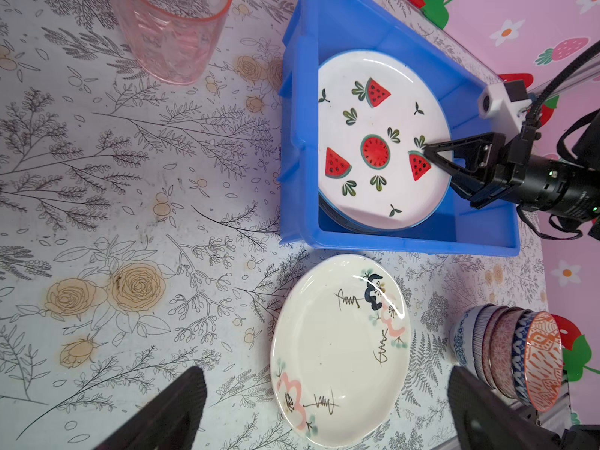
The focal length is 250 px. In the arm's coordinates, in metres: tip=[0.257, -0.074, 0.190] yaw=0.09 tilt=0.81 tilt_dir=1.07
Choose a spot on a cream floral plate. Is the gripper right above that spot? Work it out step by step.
Cream floral plate: pixel (340, 344)
Spot straight below the gripper: (231, 322)
Gap right in the image: about 0.128 m
Gap up in the image: about -0.033 m
Image right, in the arm's axes = (cos(yaw), sin(yaw)) = (cos(0.09), sin(0.09)) = (0.996, 0.090)
Image up, in the arm's axes = (-sin(yaw), cos(yaw)) = (-0.090, 0.996)
Move = gap right * image right + gap up * image up = 0.128 * (0.996, 0.090) + (-0.033) * (-0.090, 0.996) = (0.130, -0.021) m
New position = tip + move = (0.257, -0.074) + (0.130, -0.021) = (0.387, -0.095) m
Distance to move = sqrt(0.130^2 + (-0.021)^2) = 0.132 m
Lined up (within 0.02 m)? 0.132 >= 0.02, so no
